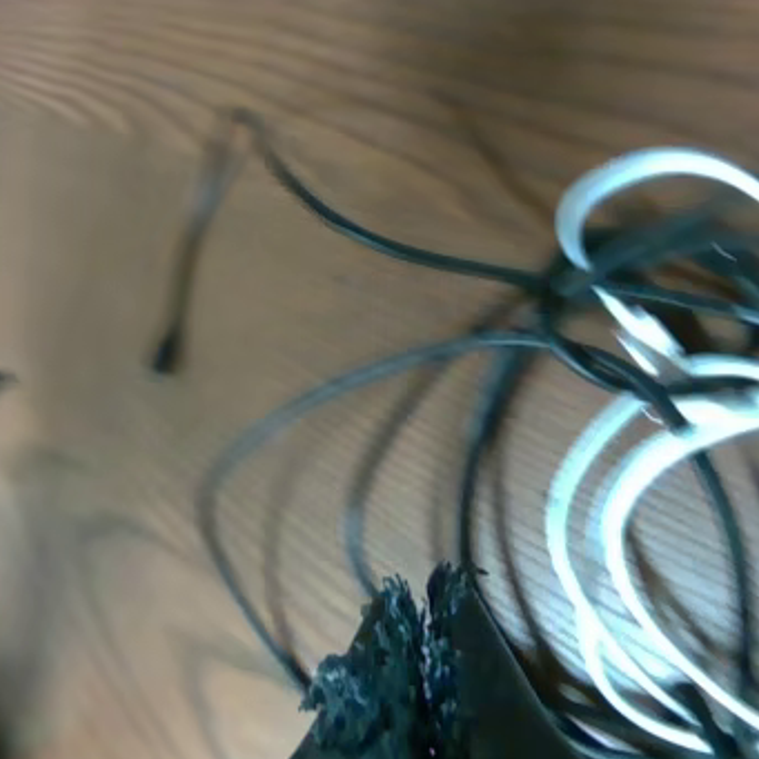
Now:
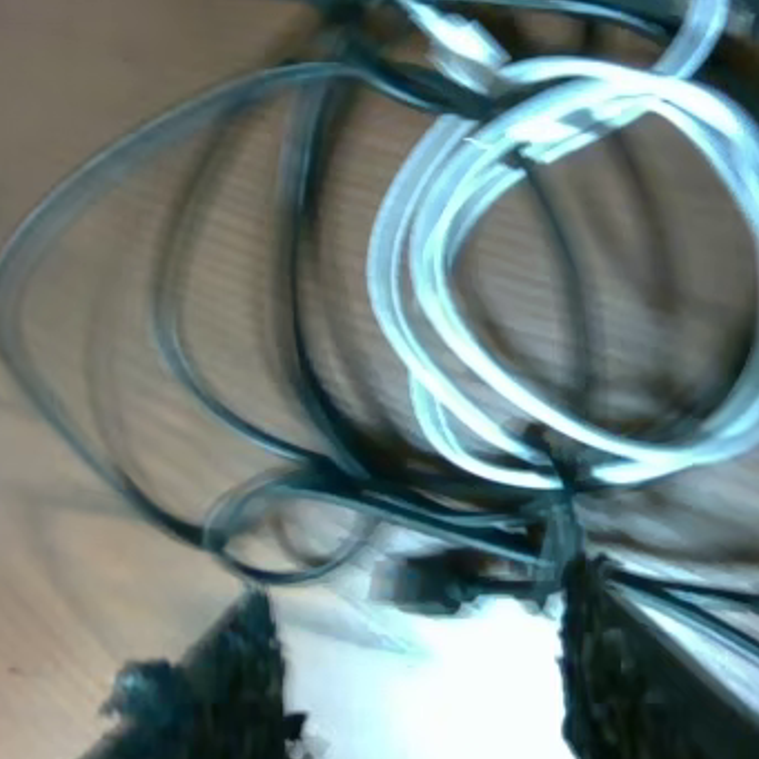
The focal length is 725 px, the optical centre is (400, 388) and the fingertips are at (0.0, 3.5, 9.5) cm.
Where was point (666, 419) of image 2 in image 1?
out of view
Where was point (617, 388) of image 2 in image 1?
out of view
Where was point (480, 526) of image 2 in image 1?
out of view
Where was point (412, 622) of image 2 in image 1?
out of view
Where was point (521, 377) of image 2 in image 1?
[682, 633]
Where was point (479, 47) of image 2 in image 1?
[660, 339]
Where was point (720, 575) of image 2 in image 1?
out of view
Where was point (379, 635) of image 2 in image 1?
out of view
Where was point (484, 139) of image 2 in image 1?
[660, 417]
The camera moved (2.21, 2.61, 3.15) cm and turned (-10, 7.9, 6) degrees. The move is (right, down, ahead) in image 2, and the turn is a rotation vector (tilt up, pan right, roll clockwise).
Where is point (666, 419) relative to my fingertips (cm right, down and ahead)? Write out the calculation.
Same point in image 1: out of view, so can't triangulate
Estimated depth ~ 16.6 cm
Right of the camera = (x - centre x) * depth / focal length = (666 - 400) * 16.6 / 725 = 6.1 cm
Down from the camera = (y - centre y) * depth / focal length = (419 - 388) * 16.6 / 725 = 0.7 cm
From the fingertips = (right, down, depth) - fingertips = (6.1, 0.7, 16.6) - (0.0, 3.5, 9.5) = (6.1, -2.8, 7.1) cm
Between the fingers? no
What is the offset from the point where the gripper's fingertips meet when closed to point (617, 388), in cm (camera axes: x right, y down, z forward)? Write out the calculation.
Same point in image 1: out of view, so can't triangulate
Estimated depth ~ 17.2 cm
Right of the camera = (x - centre x) * depth / focal length = (617 - 400) * 17.2 / 725 = 5.1 cm
Down from the camera = (y - centre y) * depth / focal length = (388 - 388) * 17.2 / 725 = 0.0 cm
From the fingertips = (right, down, depth) - fingertips = (5.1, 0.0, 17.2) - (0.0, 3.5, 9.5) = (5.1, -3.5, 7.7) cm
Between the fingers? no
